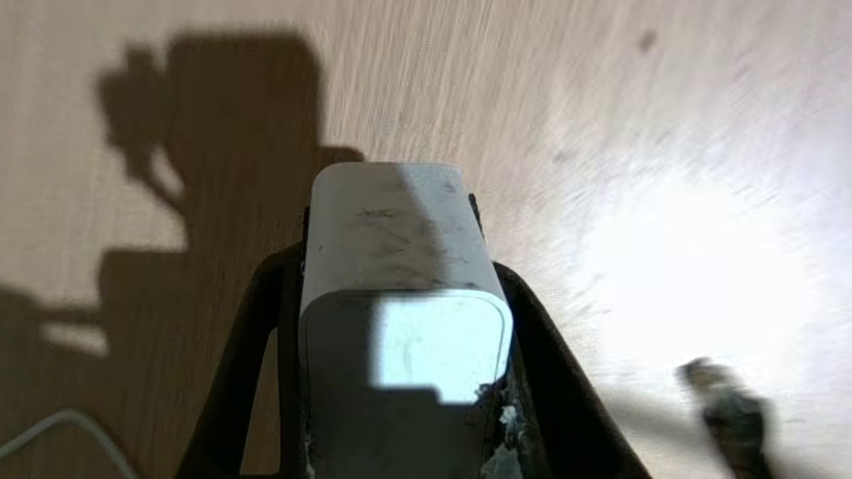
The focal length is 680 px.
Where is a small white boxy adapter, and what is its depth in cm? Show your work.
Location: (405, 312)
Opposite edges: (301, 362), (507, 362)
Size in the image = 507 - 301 = 206 px
Real size ≈ 2.9 cm
Distance = focal length · real size / size in the image = 680 · 2.9 / 206 = 9.6 cm
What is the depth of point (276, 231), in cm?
21.6
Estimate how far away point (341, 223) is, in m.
0.107
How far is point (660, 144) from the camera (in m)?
0.194
